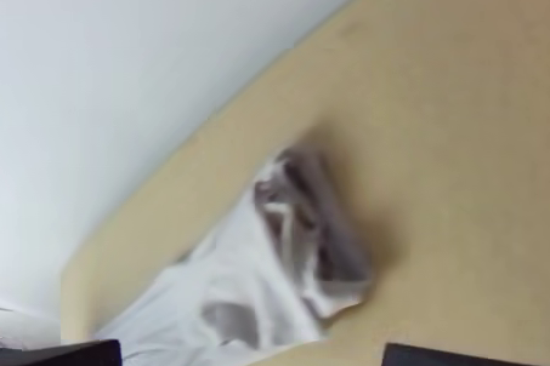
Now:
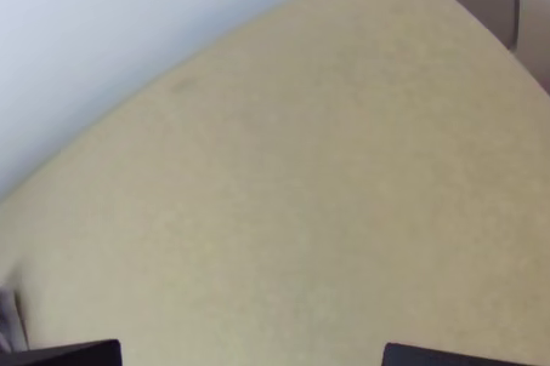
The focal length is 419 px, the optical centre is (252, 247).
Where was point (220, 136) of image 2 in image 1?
[396, 79]
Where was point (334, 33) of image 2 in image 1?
out of view
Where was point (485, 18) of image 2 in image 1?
out of view
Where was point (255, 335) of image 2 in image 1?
[450, 279]
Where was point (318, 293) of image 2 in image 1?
[510, 238]
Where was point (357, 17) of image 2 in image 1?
out of view
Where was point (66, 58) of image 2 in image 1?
[219, 14]
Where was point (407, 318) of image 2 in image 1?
out of view
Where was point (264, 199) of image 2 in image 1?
[450, 142]
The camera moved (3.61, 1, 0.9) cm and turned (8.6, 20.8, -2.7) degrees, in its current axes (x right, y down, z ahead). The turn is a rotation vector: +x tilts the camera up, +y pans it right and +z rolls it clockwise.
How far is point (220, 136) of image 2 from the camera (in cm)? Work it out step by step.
Same point in image 1: (396, 79)
Lens distortion: too large to triangulate
Depth ≈ 41.4 cm
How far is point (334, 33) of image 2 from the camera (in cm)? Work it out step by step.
Same point in image 1: out of view, so can't triangulate
Depth ≈ 39.5 cm
